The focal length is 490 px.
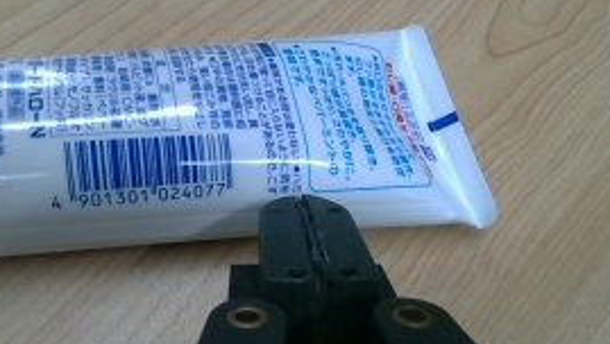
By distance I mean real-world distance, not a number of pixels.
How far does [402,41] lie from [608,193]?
0.230 feet

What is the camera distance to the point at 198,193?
10.3 centimetres

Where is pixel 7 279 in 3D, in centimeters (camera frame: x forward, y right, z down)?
(10.5, -6.9, 2.5)

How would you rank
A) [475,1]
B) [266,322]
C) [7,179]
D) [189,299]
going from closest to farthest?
[266,322] → [7,179] → [189,299] → [475,1]

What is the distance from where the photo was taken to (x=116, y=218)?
0.099m

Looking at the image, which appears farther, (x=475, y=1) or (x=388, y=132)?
(x=475, y=1)

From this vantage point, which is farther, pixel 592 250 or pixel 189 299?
pixel 592 250

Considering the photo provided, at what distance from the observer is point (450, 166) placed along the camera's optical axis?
0.406 feet

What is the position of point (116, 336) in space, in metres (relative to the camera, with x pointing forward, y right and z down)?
(0.104, -0.042, 0.037)

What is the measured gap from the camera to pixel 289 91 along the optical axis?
4.50 inches

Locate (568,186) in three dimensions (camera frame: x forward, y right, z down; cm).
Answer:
(14.2, 7.1, 0.4)

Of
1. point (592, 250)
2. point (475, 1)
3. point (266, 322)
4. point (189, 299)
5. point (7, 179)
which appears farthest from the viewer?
point (475, 1)

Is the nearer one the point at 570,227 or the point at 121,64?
the point at 121,64

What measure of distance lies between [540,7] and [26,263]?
172 mm

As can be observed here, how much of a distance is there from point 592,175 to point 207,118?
0.355ft

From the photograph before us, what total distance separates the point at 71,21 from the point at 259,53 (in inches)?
2.52

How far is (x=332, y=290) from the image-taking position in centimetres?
7.4

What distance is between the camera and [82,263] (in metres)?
0.110

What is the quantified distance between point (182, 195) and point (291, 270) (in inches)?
1.47

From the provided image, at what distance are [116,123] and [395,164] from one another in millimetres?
63

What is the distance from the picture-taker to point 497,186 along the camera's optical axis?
5.45 inches

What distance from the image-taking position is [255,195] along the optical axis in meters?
0.100

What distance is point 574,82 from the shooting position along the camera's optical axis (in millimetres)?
160
